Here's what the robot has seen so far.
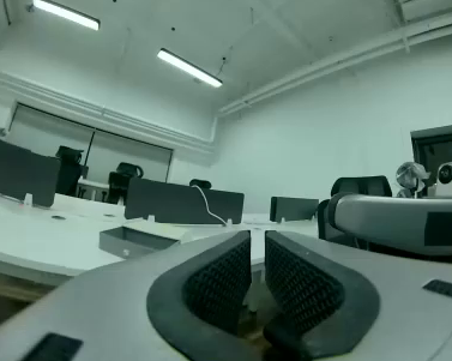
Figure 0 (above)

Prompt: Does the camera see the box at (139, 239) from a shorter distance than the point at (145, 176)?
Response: yes

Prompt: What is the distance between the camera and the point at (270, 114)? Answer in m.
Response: about 3.20 metres

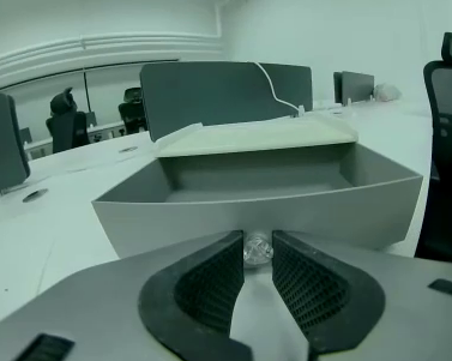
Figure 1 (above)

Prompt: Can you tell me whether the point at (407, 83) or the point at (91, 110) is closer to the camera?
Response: the point at (407, 83)

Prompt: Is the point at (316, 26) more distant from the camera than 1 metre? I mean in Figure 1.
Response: yes

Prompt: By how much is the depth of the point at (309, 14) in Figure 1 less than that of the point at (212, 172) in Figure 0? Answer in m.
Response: 2.83 metres

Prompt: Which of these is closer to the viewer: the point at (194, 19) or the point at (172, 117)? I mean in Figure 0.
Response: the point at (194, 19)

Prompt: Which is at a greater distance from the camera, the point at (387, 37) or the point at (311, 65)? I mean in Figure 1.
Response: the point at (311, 65)

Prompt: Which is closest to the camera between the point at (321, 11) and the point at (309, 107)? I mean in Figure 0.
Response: the point at (321, 11)

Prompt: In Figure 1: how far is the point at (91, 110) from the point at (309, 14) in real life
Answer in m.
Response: about 3.78 metres

